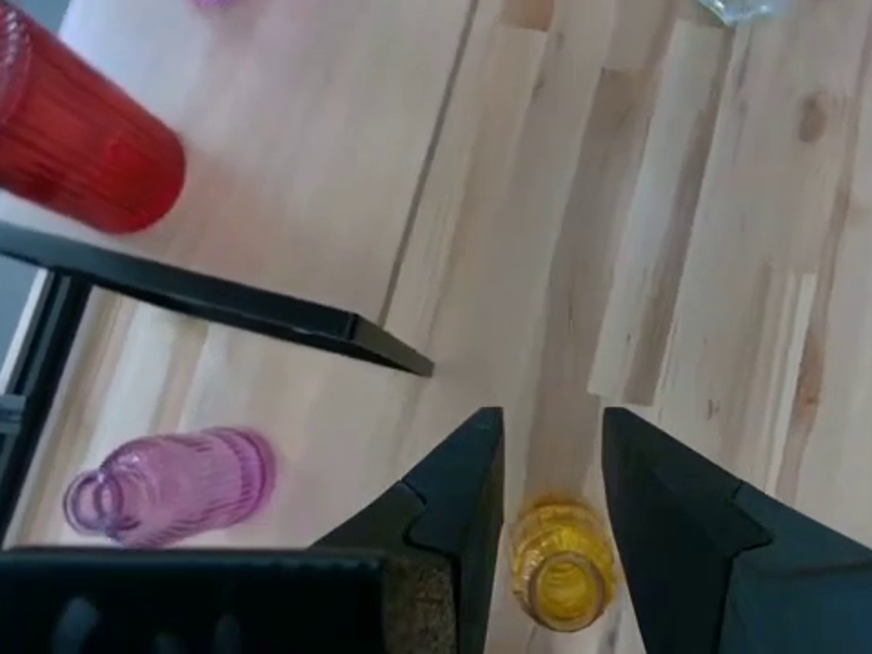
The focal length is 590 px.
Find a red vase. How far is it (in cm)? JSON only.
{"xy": [33, 126], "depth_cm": 19.8}
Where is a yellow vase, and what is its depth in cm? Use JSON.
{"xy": [562, 547], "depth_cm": 28.5}
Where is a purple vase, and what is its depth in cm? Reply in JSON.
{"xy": [178, 484], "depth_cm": 31.3}
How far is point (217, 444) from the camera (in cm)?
35.4
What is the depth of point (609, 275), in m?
0.40
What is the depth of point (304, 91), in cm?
27.5
